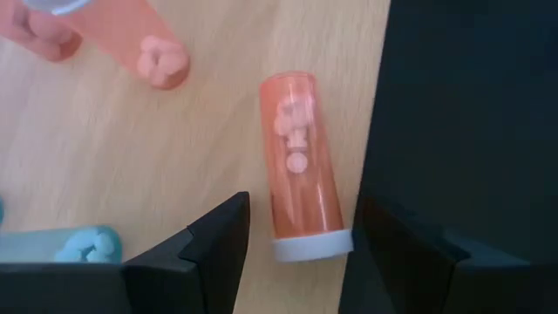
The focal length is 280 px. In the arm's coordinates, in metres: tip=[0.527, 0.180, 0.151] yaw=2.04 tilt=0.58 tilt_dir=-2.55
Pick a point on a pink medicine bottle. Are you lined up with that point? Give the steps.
Pink medicine bottle: pixel (299, 157)
Spot straight below the gripper: (307, 209)
Error right in the image ≈ -0.003 m
Error up in the image ≈ 0.018 m
Image right, in the arm's axes = (cos(yaw), sin(yaw)) = (cos(2.04), sin(2.04)) = (-0.452, 0.892)
Image up, in the arm's axes = (-sin(yaw), cos(yaw)) = (-0.892, -0.452)
Move = error right × image right + error up × image up = -0.003 × (-0.452, 0.892) + 0.018 × (-0.892, -0.452) = (-0.015, -0.011) m
Goal = tip + move = (0.527, 0.180) + (-0.015, -0.011) = (0.512, 0.169) m
Distance to move = √((-0.015)² + (-0.011)²) = 0.019 m
Lined up (within 0.02 m)? 0.019 < 0.02, so yes
